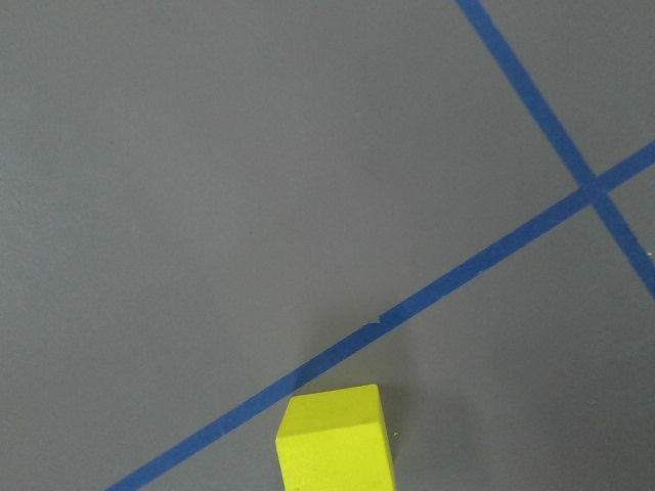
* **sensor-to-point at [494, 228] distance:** 254 millimetres
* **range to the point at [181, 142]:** 261 millimetres
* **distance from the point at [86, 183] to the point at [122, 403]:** 127 millimetres
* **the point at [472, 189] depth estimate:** 253 millimetres
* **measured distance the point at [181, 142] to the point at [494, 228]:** 176 millimetres
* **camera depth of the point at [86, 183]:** 266 millimetres
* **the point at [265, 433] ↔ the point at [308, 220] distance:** 123 millimetres
